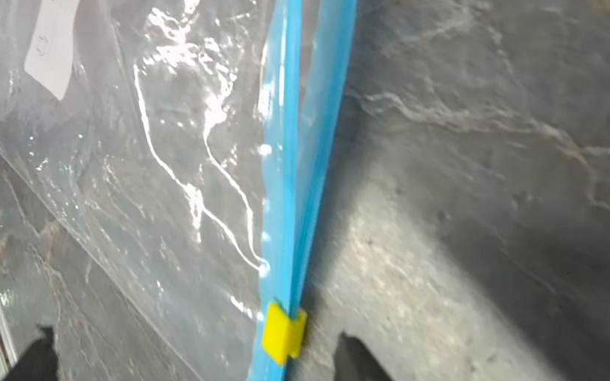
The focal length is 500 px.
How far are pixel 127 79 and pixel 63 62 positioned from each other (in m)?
0.058

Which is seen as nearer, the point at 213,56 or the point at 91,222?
the point at 213,56

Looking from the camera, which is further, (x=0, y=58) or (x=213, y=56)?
(x=0, y=58)

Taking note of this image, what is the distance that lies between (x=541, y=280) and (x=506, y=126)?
1.18 inches

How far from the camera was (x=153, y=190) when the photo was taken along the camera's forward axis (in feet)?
0.643

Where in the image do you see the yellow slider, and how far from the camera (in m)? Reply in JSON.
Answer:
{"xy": [281, 330], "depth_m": 0.155}

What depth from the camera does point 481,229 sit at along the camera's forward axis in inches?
5.02

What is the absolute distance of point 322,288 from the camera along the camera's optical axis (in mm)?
154

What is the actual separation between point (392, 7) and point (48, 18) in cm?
19.5

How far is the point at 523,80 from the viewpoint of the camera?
4.63 inches

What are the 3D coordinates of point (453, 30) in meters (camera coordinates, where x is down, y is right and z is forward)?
(-0.036, 0.034, 0.124)

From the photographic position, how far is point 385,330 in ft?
0.475

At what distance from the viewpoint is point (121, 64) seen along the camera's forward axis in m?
0.202

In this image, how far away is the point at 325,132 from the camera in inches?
5.75

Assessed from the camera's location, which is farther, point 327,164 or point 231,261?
point 231,261

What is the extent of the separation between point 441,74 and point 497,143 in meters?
0.019

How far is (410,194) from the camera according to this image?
0.136 metres

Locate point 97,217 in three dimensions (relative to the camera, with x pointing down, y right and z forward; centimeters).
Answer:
(1.2, -9.4, 22.2)
